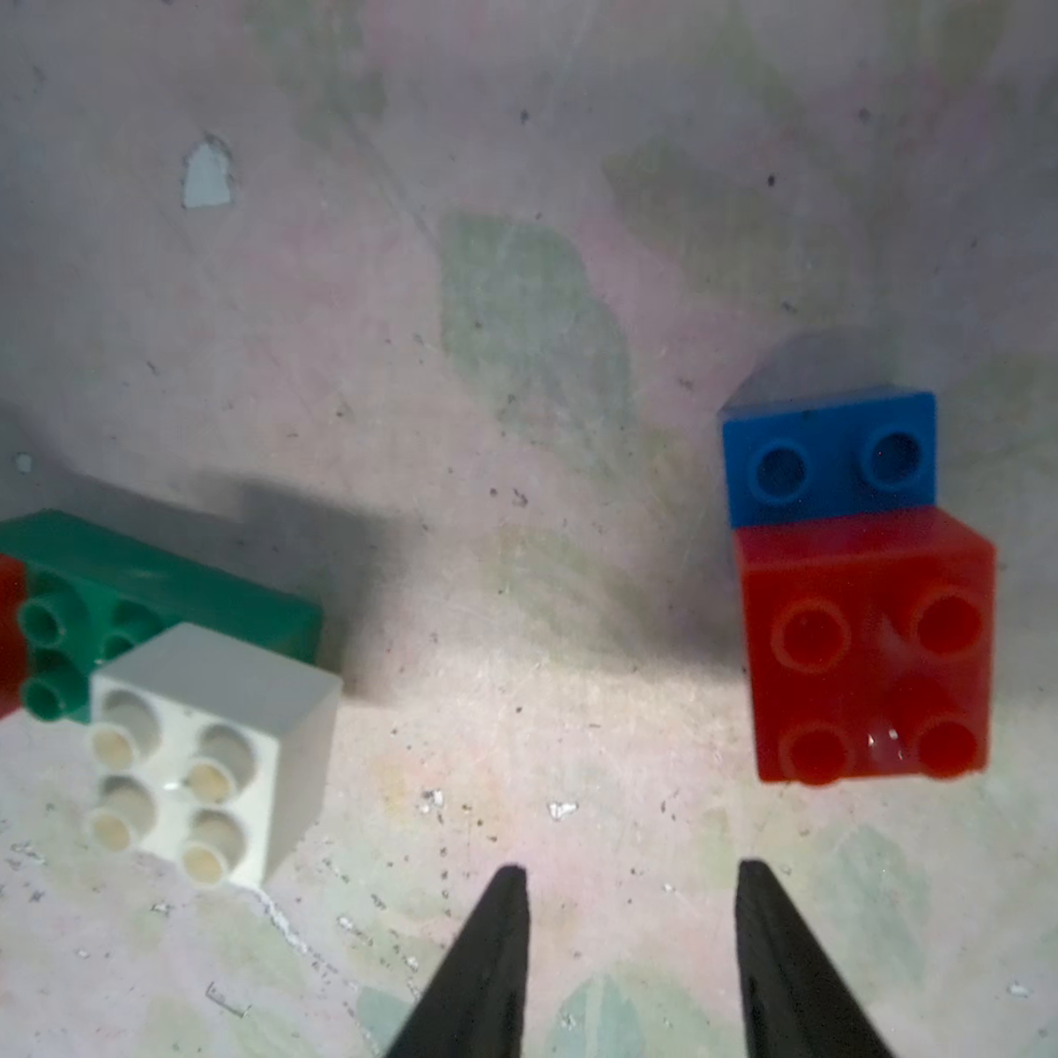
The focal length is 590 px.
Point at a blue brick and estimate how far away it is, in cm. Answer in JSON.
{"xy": [830, 457], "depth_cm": 9.0}
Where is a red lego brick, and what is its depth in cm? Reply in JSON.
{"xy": [866, 592], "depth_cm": 7.7}
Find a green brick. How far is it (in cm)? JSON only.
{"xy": [113, 589], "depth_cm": 11.1}
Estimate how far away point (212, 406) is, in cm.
12.2
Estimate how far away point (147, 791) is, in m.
0.102
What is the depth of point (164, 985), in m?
0.171
